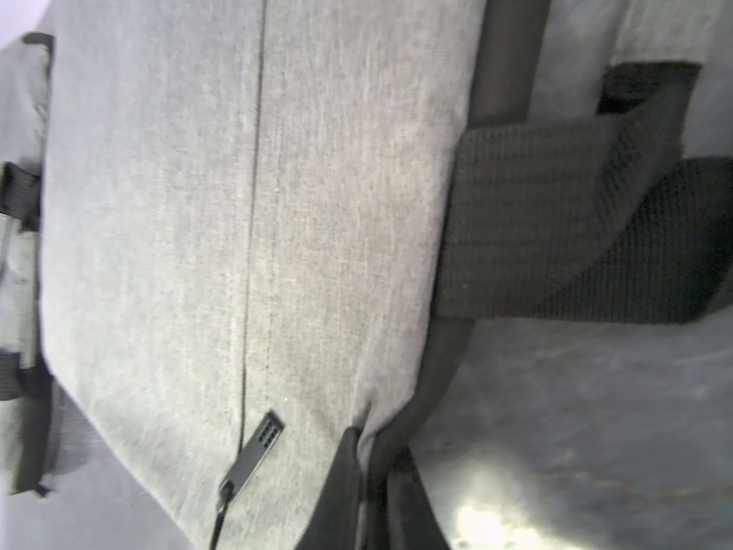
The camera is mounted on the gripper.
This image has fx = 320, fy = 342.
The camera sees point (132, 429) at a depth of 16 cm.
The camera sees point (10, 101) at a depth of 25 cm.
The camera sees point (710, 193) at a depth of 6 cm.
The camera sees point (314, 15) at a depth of 9 cm.
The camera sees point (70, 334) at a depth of 21 cm.
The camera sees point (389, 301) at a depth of 9 cm.
